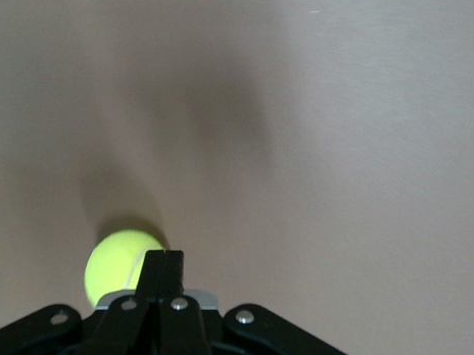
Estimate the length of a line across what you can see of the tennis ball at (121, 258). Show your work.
True size ≈ 6.1 cm
Opposite edges: (90, 302), (140, 232)
Size in the image = √((140 − 90)² + (302 − 232)²) = 86 px
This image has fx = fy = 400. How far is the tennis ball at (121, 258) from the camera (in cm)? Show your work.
Distance = focal length × true size ÷ size in the image = 400 × 6.1 ÷ 86 = 28.4 cm
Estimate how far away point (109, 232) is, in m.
0.331
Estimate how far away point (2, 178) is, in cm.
34.7
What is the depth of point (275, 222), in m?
0.296
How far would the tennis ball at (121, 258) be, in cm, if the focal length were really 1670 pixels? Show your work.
Distance = focal length × true size ÷ size in the image = 1670 × 6.1 ÷ 86 = 118.5 cm
